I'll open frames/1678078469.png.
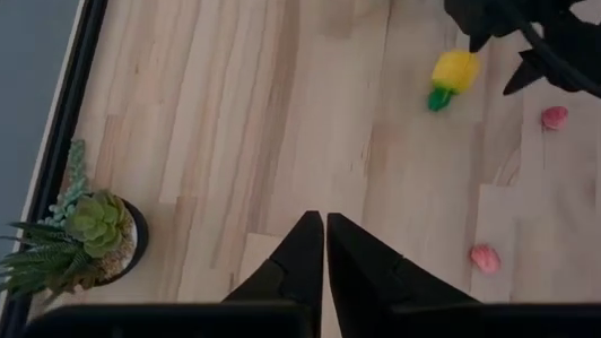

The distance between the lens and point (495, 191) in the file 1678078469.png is eighteen inches.
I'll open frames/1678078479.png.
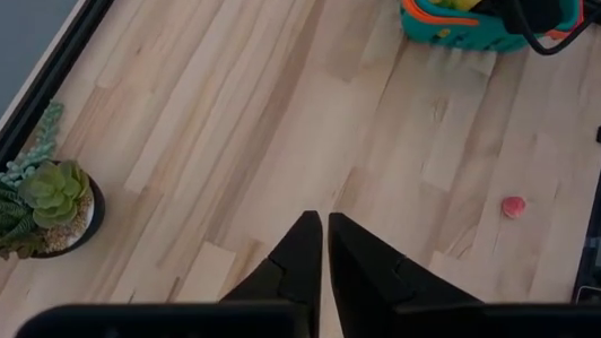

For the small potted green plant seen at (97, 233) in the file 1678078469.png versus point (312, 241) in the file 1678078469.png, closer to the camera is point (312, 241) in the file 1678078469.png.
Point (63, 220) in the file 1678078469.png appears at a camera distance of fifteen inches.
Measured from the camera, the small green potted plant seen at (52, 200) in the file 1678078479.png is fourteen inches away.
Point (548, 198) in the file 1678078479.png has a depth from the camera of twenty inches.
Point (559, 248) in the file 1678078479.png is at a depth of twenty inches.
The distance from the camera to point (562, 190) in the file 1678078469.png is eighteen inches.
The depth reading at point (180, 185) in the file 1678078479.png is eighteen inches.
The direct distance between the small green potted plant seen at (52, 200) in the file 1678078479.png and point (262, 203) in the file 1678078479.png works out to nine inches.
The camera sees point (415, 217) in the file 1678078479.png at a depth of nineteen inches.
